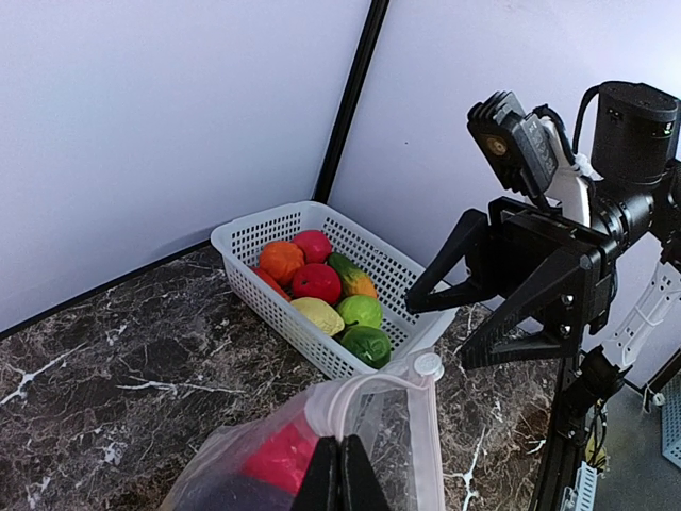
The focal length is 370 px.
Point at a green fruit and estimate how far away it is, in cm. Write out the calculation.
Location: (360, 309)
Opposite edges: (336, 308), (382, 312)
Apparent size = √((382 − 336)² + (312 − 308)²) = 46 px
True size ≈ 7.1 cm
Distance from the camera = focal length × true size / apparent size = 370 × 7.1 / 46 = 57.1 cm
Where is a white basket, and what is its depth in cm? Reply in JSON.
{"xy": [239, 240], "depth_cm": 58.2}
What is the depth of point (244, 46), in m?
0.533
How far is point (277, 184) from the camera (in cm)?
82.5
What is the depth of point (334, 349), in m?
0.415
